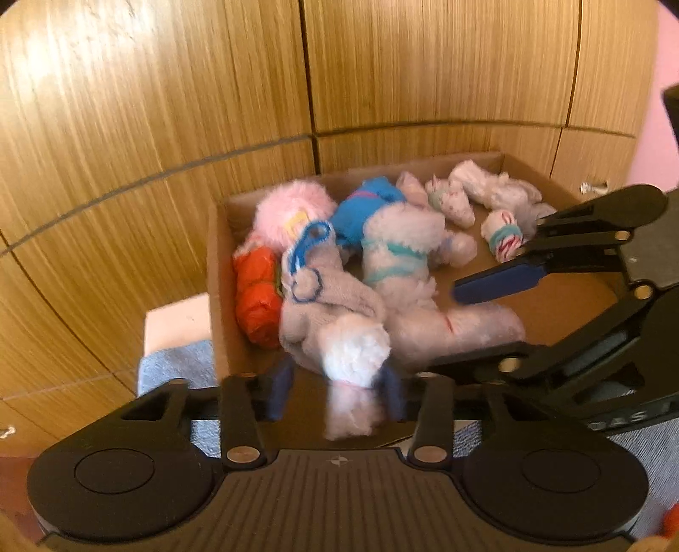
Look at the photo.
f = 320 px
camera range to the open cardboard box seen at (217, 272):
7 in
spatial distance the open cardboard box seen at (217, 272) to the pale pink rolled sock seen at (463, 331):
6 in
measured depth of the pale pink rolled sock seen at (463, 331):
6 in
estimated 3D distance, the surface at (317, 51) to the surface at (72, 227):
10 in
